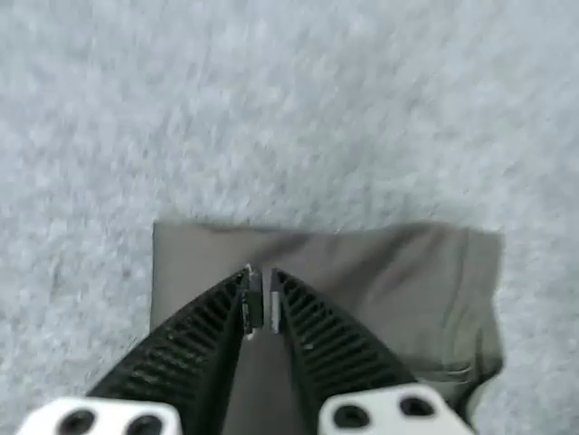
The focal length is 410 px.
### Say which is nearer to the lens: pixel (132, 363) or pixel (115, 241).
pixel (132, 363)

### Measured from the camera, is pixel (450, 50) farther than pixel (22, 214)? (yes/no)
yes

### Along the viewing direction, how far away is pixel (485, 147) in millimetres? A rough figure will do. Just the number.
266

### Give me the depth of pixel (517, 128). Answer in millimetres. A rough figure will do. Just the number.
276

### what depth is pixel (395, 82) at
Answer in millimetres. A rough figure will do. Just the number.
250

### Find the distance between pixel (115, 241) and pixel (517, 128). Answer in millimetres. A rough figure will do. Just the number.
260

